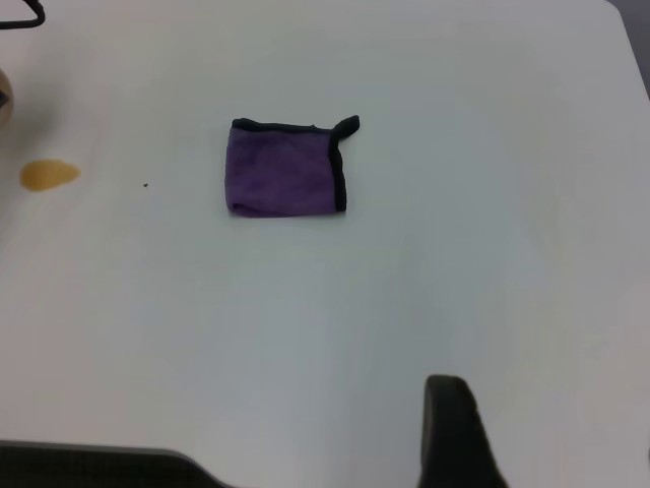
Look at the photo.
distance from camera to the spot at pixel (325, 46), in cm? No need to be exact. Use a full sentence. From the viewpoint of this photo, the spot at pixel (325, 46) is 70 centimeters away.
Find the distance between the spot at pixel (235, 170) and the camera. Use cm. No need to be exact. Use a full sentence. From the viewpoint of this photo, the spot at pixel (235, 170) is 58 centimeters away.
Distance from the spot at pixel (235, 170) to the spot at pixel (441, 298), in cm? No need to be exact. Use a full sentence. The estimated distance from the spot at pixel (235, 170) to the spot at pixel (441, 298) is 22 centimeters.
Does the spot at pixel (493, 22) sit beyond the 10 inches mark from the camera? Yes.
